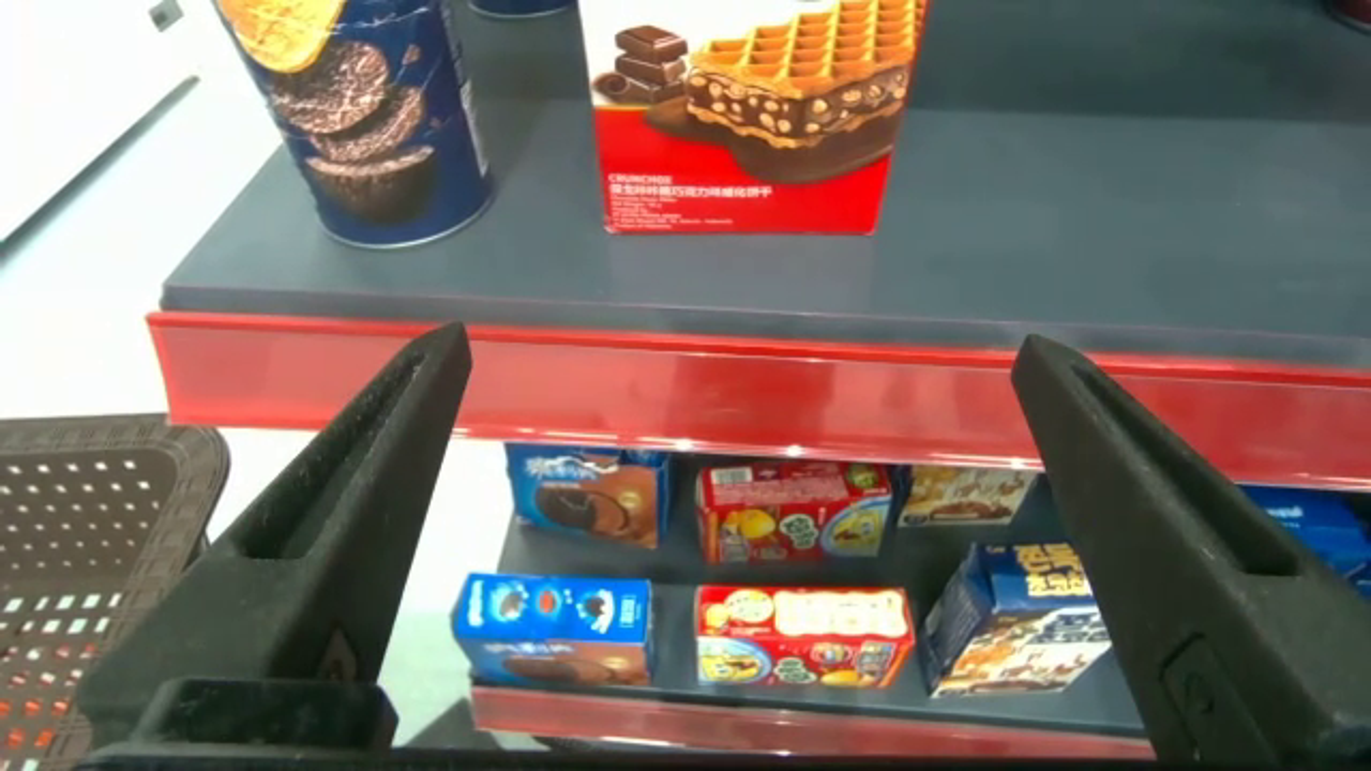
1. Tell me the distance between the can at (354,61) and the red snack box at (787,635). Answer in centimeters. Number only.
41.2
2. I want the one farther from the camera, the can at (354,61) or the red snack box at (787,635).
red snack box
3. How long is the red snack box at (787,635), measured along its longest visible side, in centimeters? Number only.
14.7
